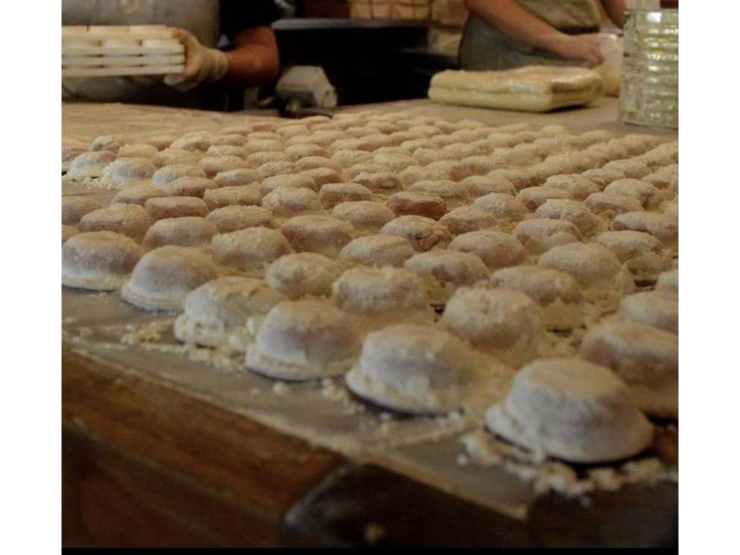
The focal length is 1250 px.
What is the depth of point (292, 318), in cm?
79.8
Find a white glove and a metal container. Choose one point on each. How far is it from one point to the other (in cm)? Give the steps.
White glove: pixel (197, 63), depth ≈ 203.7 cm
Metal container: pixel (650, 69), depth ≈ 176.0 cm
Difference in the image plane ≈ 67.8 cm
Depth difference = 203.7 − 176.0 = 27.7 cm
Total distance = √(difference in the image plane² + depth difference²) = √(67.8² + 27.7²) = 73.2 cm
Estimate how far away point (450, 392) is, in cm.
75.5
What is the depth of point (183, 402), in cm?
75.6
